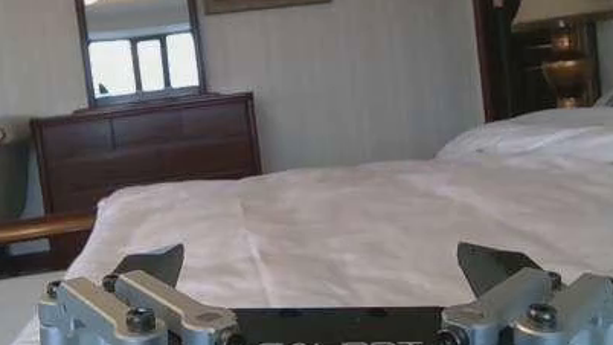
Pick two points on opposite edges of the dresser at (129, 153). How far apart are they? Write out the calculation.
Real size ≈ 111.8 cm
Edges: (39, 168), (255, 133)
Size in pixels = √((255 - 39)² + (168 - 133)²) = 219 px
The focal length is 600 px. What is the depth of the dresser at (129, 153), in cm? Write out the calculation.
Distance from the camera = focal length × real size / size in pixels = 600 × 111.8 / 219 = 306.3 cm
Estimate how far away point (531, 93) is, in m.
3.833
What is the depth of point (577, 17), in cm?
251.8
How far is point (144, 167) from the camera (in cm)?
314.9
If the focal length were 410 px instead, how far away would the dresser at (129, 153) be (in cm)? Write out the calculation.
Distance from the camera = focal length × real size / size in pixels = 410 × 111.8 / 219 = 209.3 cm
